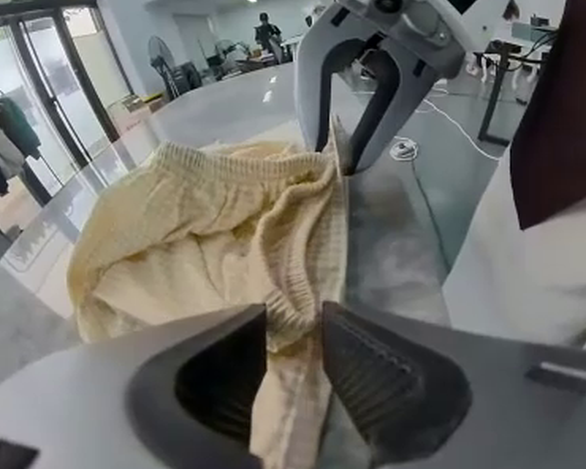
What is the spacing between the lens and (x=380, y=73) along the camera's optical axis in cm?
14.7

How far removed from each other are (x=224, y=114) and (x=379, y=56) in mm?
420

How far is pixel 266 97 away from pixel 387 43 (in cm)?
43.2

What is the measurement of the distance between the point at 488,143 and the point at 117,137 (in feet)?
15.35

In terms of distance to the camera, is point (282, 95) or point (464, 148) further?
point (464, 148)

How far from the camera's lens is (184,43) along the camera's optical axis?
4427 millimetres

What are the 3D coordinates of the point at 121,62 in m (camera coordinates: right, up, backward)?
(-3.064, 2.867, -2.962)

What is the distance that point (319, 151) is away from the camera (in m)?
0.16

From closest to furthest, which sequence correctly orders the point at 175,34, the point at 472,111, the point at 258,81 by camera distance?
1. the point at 258,81
2. the point at 472,111
3. the point at 175,34

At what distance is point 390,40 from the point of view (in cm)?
12.2

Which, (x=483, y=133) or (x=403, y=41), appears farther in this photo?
(x=483, y=133)

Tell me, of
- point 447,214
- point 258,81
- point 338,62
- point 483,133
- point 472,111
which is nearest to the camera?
point 338,62

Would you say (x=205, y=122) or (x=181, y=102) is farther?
(x=181, y=102)

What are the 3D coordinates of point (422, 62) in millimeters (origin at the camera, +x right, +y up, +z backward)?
(91, 117, -127)

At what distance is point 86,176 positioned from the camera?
43.1cm

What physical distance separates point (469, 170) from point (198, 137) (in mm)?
1475

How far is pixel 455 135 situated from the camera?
145.0 centimetres

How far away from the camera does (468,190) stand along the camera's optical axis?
110.5 centimetres

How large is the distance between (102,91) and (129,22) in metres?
1.45

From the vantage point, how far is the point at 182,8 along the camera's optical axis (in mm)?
3905

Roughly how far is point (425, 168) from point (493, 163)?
460mm

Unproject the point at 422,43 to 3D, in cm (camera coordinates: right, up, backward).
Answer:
(8.8, 12.4, -11.6)

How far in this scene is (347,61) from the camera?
150 millimetres
